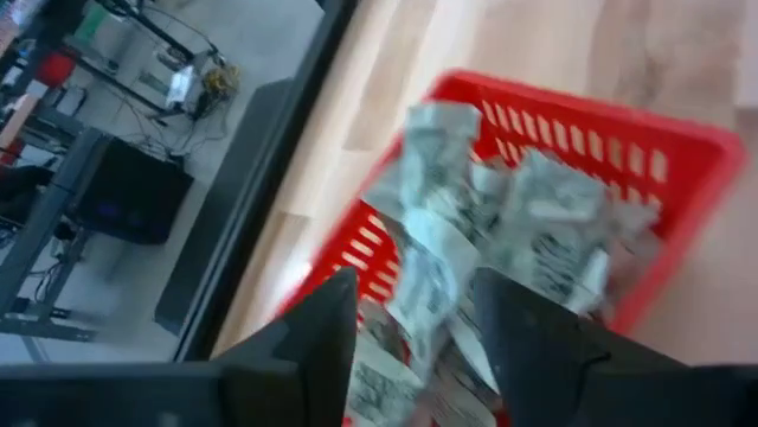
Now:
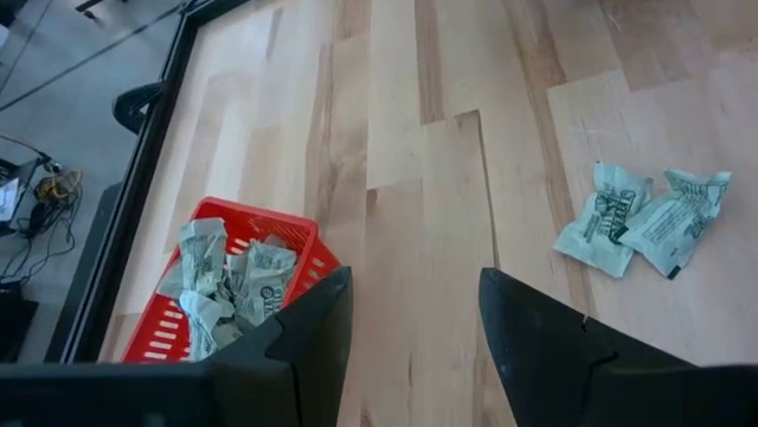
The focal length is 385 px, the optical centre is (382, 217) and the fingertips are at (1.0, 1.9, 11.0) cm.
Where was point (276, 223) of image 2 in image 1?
[589, 124]
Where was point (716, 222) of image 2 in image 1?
out of view
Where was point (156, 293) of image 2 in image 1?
[360, 199]
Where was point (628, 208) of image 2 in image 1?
out of view
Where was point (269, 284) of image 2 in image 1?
[554, 232]
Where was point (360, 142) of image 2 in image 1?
[722, 25]
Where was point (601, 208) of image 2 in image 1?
out of view
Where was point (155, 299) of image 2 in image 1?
[356, 207]
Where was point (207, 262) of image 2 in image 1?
[441, 172]
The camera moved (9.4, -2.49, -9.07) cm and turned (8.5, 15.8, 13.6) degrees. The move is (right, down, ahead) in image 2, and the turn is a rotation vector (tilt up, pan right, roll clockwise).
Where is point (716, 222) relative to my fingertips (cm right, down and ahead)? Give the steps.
In image 1: out of view, so can't triangulate
Depth ≈ 17.9 cm
Right of the camera ≈ 15.8 cm
Down from the camera ≈ 0.2 cm
Offset = (right, down, depth) − fingertips = (15.8, 0.2, 17.9) − (1.0, 1.9, 11.0) = (14.8, -1.7, 6.9) cm
Would the fingertips close on that exact spot? no
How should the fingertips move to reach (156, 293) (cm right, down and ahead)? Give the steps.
In image 1: (360, 199)
Lens distortion: small
Without the rotation = (360, 199) rotated by (-8.5, -15.8, -13.6) degrees = (252, 276)
Disparity in x = 252 − 156 = 96 px
Pixels from centre = 252 − 382 = -130 px
Depth = (focal length × move right − pixels from centre × move ahead) / disparity = (385 × 9.4 − (-130) × (-9.07)) / 96 = (3619 − 1179.1) / 96 = 2439.9 / 96 = 25.4 cm
Right of the camera = (x − centre x) × depth / focal length = (156 − 382) × 25.4 / 385 = -14.9 cm
Down from the camera = (y − centre y) × depth / focal length = (293 − 217) × 25.4 / 385 = 5.0 cm
Offset = (right, down, depth) − fingertips = (-14.9, 5.0, 25.4) − (1.0, 1.9, 11.0) = (-15.9, 3.1, 14.4) cm
Would the fingertips close on that exact spot? no
